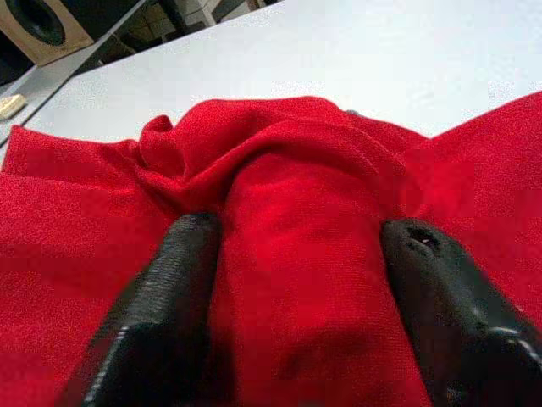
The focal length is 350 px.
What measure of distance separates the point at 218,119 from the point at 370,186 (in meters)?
0.05

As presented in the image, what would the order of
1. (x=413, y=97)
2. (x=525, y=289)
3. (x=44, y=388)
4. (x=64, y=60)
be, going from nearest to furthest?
(x=44, y=388) → (x=525, y=289) → (x=413, y=97) → (x=64, y=60)

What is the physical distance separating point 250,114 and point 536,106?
97mm

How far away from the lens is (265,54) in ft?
1.04

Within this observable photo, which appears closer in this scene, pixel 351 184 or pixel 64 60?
pixel 351 184

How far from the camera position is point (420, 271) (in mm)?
71

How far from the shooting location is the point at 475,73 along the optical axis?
0.19m

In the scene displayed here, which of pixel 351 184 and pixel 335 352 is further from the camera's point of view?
pixel 351 184

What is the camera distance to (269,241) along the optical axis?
84 mm

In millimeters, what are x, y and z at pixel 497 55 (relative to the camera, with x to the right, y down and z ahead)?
(126, -83, 187)

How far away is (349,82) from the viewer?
0.23 meters

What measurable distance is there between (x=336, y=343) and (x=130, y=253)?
2.47 inches

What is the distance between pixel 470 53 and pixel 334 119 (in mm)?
143

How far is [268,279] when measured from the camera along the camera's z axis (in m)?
0.08

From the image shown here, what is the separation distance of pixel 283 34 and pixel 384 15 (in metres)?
0.10

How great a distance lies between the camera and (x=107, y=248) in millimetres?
95

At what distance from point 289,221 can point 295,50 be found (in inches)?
10.03

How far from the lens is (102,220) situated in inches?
3.90

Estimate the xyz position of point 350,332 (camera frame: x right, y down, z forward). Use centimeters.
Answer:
(1.5, 2.5, 6.6)

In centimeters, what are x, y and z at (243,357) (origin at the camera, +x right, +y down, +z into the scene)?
(-0.6, 3.2, 7.1)

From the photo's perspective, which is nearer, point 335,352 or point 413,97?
point 335,352

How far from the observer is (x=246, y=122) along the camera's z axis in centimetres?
10.4

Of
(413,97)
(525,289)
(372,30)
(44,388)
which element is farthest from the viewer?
(372,30)
